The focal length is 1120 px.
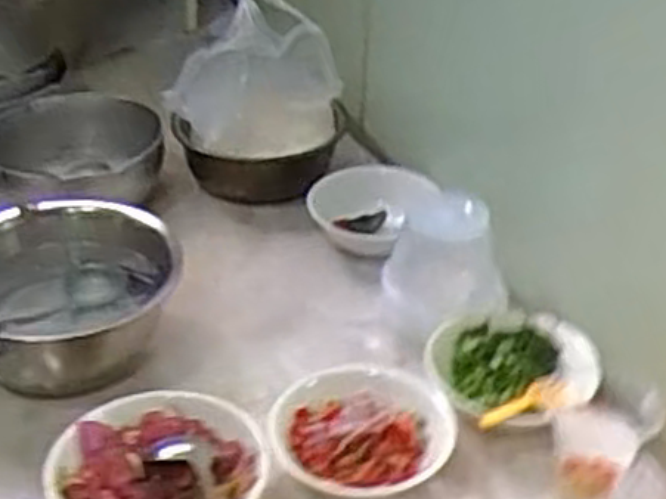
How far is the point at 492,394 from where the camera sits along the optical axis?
0.959 m

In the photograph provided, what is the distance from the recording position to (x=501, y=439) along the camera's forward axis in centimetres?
91.2

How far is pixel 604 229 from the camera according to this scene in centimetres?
115.7

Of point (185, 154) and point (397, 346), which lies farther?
point (185, 154)

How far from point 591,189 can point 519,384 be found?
0.272 metres

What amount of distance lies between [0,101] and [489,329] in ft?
2.250

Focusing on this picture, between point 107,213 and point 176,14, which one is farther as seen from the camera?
point 176,14

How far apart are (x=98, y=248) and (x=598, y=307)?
0.528 meters

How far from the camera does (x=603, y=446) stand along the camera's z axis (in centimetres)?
81.6

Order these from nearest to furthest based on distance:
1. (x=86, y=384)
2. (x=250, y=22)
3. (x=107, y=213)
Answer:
(x=86, y=384)
(x=107, y=213)
(x=250, y=22)

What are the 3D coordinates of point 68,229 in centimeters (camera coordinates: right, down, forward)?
(-25.9, -2.0, 110.2)

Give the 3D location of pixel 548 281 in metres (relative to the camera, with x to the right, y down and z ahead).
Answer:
(0.236, 0.035, 1.220)

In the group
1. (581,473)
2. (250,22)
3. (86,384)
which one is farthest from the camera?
(250,22)

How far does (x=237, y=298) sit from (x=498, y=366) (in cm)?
28.9

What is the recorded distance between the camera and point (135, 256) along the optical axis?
3.587ft

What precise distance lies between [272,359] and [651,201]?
0.412m

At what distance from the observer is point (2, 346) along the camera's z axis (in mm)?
987

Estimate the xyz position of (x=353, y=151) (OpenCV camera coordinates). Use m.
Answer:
(0.025, -0.117, 1.325)

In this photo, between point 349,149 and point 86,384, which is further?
point 349,149

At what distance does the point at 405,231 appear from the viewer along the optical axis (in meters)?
1.076

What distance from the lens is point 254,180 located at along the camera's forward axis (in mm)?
1232

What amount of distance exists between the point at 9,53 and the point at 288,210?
0.584 meters

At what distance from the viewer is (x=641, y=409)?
2.686ft
